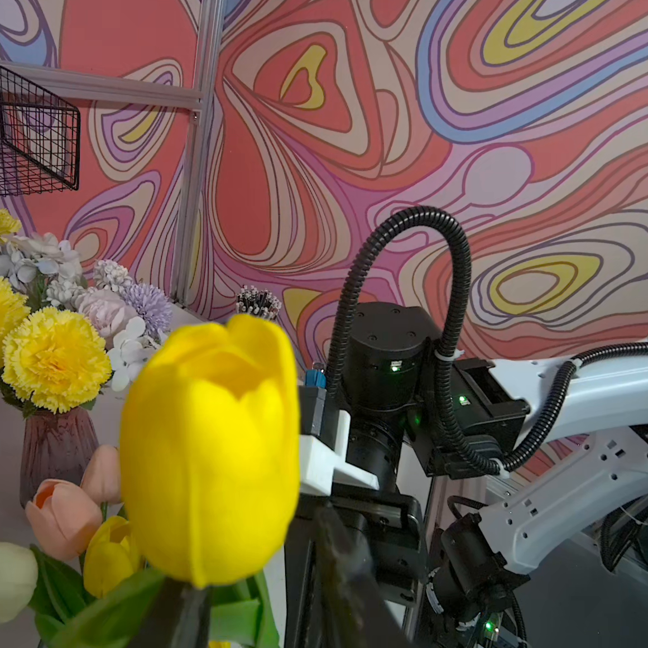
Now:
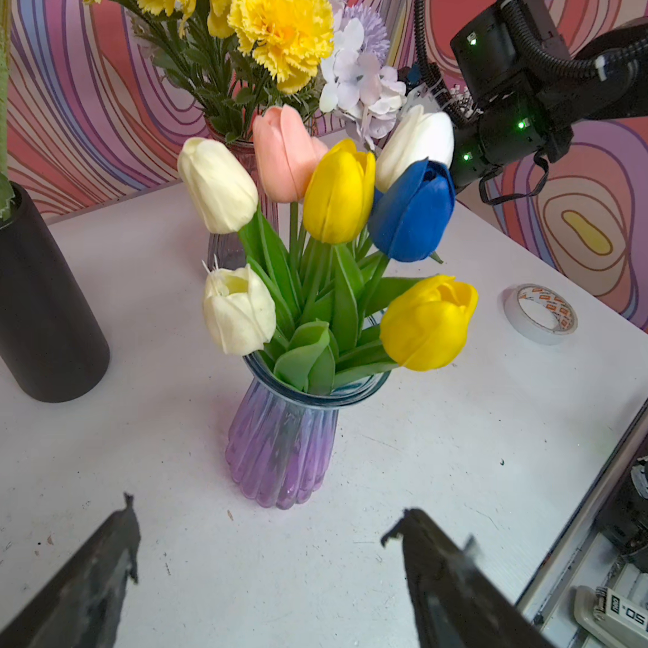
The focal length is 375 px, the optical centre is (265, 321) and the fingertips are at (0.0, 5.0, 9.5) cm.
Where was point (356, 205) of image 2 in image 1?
[125, 573]
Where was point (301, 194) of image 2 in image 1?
[80, 552]
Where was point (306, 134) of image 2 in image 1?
[81, 501]
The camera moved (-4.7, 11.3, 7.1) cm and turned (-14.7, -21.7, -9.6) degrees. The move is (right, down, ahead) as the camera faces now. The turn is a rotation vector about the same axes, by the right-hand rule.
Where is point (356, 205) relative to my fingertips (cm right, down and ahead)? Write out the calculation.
Same point in image 1: (125, 573)
Lens distortion: small, but non-square pixels can throw off triangulation
Depth by eye ≈ 17.2 cm
Right of the camera ≈ 4.2 cm
Down from the camera ≈ -5.0 cm
Offset = (right, down, depth) - fingertips = (4.2, -5.0, 17.2) - (0.0, 5.0, 9.5) = (4.2, -10.0, 7.7) cm
Between the fingers? no
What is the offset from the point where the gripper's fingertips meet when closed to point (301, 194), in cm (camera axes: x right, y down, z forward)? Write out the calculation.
Same point in image 1: (80, 552)
Lens distortion: small, but non-square pixels can throw off triangulation
Depth by eye ≈ 19.6 cm
Right of the camera ≈ 1.9 cm
Down from the camera ≈ -6.2 cm
Offset = (right, down, depth) - fingertips = (1.9, -6.2, 19.6) - (0.0, 5.0, 9.5) = (1.9, -11.2, 10.1) cm
Between the fingers? no
